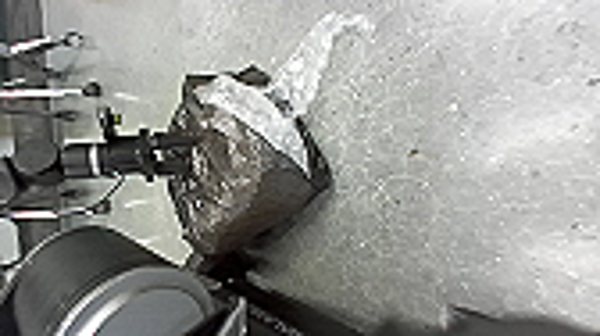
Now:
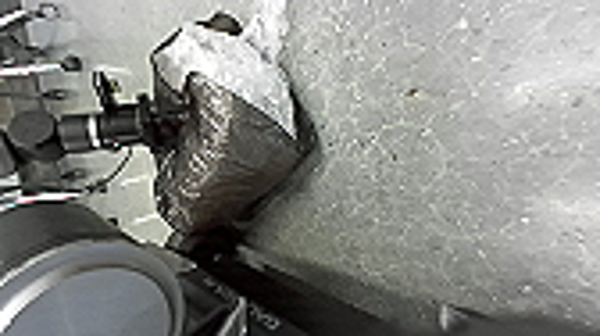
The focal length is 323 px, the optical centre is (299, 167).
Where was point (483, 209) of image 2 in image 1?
[467, 249]
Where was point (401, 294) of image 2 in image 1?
[399, 319]
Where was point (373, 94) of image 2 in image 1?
[381, 151]
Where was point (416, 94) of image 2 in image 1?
[416, 155]
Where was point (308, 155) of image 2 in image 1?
[320, 194]
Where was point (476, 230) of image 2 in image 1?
[461, 266]
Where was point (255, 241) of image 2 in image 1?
[265, 267]
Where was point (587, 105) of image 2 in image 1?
[541, 177]
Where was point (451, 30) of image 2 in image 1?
[446, 111]
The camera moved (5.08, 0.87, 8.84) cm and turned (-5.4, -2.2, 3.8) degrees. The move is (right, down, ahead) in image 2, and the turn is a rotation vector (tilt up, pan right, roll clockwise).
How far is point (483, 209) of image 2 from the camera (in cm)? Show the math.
Same point in image 1: (467, 249)
Lens distortion: small
Without the rotation = (467, 249) rotated by (5.4, 2.2, -3.8) degrees = (484, 207)
Disparity in y = 207 - 209 = -2 px, too small to triangulate
Depth ≈ 32.9 cm
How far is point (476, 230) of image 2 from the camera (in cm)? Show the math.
Same point in image 1: (461, 266)
Lens distortion: small
Without the rotation = (461, 266) rotated by (5.4, 2.2, -3.8) degrees = (478, 224)
Disparity in y = 224 - 230 = -6 px, too small to triangulate
Depth ≈ 33.8 cm
